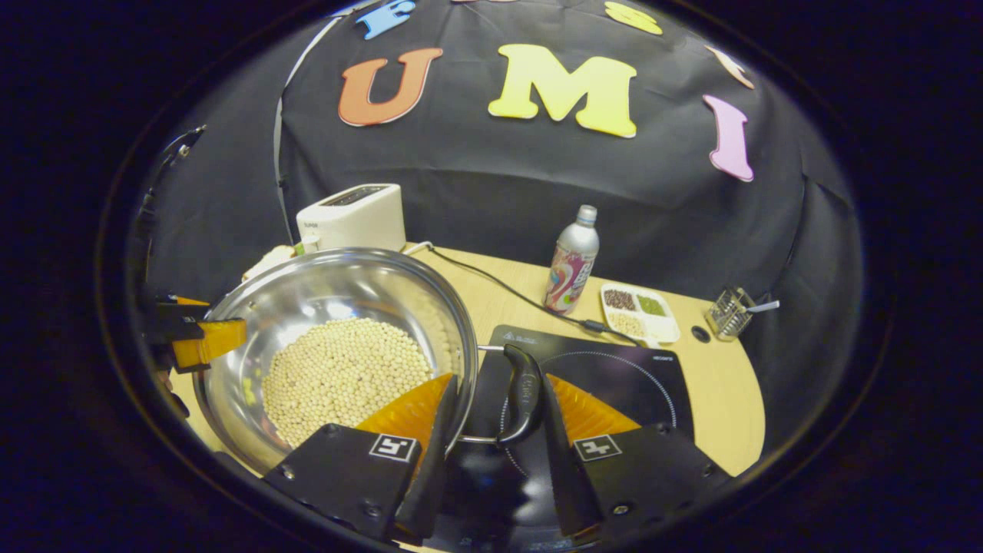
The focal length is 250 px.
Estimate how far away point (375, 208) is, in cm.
39.8
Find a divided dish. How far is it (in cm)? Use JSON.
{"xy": [639, 311], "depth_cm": 40.9}
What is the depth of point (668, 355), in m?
0.273
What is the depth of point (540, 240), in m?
0.636
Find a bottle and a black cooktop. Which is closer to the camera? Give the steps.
Bottle: at (572, 261), depth: about 35.7 cm
Black cooktop: at (614, 376), depth: about 25.1 cm
Depths: 25.1 < 35.7
Answer: black cooktop
